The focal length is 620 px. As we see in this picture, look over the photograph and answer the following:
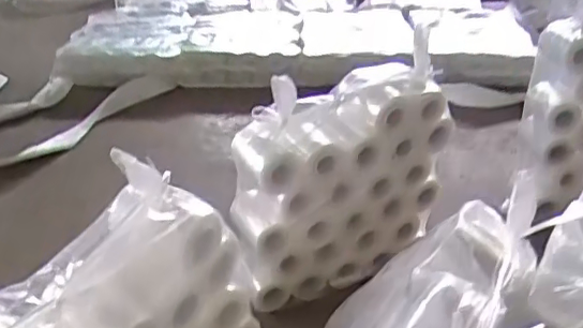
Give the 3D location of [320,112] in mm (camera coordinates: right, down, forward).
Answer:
(47, -82, 985)

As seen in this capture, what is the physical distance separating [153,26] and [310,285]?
4.035ft

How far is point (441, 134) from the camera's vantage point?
103.9 cm

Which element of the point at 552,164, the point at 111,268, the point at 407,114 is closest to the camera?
the point at 111,268

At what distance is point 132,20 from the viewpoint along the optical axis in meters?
2.187

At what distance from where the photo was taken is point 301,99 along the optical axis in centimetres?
98.7

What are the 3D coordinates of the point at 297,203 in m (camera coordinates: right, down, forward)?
(0.009, 0.062, 0.993)

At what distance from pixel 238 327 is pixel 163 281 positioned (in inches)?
7.70

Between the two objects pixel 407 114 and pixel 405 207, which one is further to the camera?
pixel 405 207

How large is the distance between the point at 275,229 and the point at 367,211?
17.8 cm

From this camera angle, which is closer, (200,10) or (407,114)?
(407,114)

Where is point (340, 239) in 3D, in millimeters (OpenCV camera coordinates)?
(86, 134, 1101)

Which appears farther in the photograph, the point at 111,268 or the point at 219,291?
the point at 219,291

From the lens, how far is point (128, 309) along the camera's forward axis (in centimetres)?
61.3

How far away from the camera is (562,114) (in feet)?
4.012

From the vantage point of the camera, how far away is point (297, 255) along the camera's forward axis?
107.4 cm

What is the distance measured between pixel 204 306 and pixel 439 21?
4.831ft

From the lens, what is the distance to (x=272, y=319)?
3.768 feet

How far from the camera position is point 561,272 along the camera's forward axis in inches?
24.51

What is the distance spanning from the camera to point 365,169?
1.030 meters

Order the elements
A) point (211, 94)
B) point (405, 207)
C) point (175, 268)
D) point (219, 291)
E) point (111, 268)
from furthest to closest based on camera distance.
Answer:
point (211, 94) → point (405, 207) → point (219, 291) → point (175, 268) → point (111, 268)

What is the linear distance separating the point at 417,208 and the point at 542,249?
18.40 inches

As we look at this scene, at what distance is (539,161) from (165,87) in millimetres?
1137
